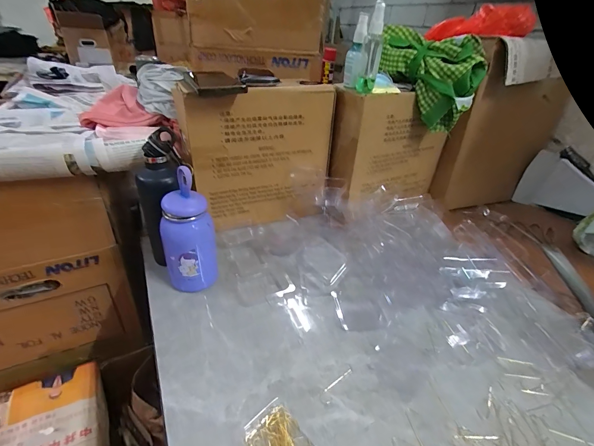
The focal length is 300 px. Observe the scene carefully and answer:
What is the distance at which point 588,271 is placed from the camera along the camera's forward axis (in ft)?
2.04

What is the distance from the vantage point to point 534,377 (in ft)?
1.29

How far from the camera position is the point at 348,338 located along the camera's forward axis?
42.5 cm

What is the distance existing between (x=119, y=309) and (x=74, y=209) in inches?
11.18

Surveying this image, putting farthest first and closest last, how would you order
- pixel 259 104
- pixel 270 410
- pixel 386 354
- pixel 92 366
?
1. pixel 92 366
2. pixel 259 104
3. pixel 386 354
4. pixel 270 410

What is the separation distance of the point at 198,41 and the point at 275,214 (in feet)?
1.59

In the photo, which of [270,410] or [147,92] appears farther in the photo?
[147,92]

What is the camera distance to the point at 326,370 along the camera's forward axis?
0.38 meters

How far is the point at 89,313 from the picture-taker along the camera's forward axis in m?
0.64

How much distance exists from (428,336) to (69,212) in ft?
2.04

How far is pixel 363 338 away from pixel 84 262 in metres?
0.53

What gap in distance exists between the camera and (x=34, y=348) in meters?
0.62

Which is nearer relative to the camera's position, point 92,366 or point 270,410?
point 270,410

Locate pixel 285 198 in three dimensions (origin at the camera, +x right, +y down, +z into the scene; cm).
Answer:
(-2.6, -5.3, 66.3)

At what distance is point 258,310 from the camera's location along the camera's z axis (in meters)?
0.47

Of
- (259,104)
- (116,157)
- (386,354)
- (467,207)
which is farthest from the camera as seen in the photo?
(467,207)

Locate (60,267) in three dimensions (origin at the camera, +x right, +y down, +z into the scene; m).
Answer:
(-0.442, 0.083, 0.566)

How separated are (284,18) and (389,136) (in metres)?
0.37

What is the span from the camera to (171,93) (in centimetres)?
60.8

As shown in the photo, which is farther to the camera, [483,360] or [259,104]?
[259,104]

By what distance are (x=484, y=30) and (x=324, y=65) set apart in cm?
100.7

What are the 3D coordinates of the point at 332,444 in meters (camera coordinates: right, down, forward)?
(0.037, 0.230, 0.314)

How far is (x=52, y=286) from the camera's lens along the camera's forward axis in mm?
584
